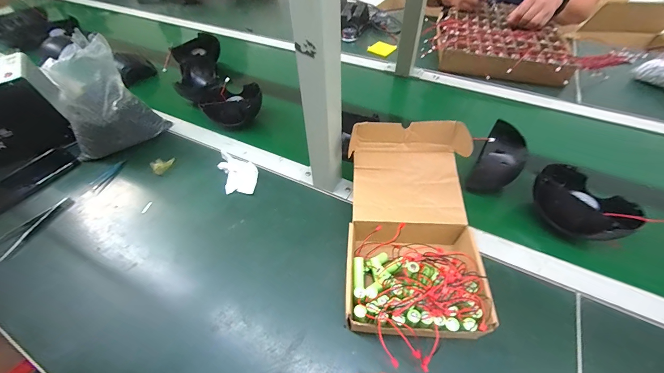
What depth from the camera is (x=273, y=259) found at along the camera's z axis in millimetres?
429

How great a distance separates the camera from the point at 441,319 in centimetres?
31.8

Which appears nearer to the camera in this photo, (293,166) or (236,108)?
(293,166)

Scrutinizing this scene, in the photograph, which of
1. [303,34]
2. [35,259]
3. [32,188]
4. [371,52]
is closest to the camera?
[303,34]

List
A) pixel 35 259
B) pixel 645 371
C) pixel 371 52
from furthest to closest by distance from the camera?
pixel 371 52 → pixel 35 259 → pixel 645 371

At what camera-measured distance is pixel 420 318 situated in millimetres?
321

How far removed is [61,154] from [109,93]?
222 mm

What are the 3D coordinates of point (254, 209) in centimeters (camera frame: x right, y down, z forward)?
(-13.4, 4.1, 48.7)

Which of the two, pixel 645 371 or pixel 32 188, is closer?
pixel 645 371

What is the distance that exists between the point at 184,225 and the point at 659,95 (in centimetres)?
113.5

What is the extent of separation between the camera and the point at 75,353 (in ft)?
1.149

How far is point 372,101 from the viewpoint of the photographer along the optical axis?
84.5cm

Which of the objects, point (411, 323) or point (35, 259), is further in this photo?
point (35, 259)

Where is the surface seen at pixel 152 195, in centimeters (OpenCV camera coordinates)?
(-32.8, 1.7, 51.4)

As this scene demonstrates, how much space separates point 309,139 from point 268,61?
1.091m

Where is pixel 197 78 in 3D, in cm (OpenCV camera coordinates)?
(-33.9, -27.5, 71.2)

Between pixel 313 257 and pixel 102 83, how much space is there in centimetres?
46.9

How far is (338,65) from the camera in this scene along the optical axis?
1.149 feet

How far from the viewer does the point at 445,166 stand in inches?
17.37

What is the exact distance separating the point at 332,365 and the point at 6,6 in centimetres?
207.4

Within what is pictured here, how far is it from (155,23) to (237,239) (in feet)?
4.328

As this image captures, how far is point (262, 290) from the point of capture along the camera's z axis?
399mm

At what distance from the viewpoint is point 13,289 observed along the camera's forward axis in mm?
423
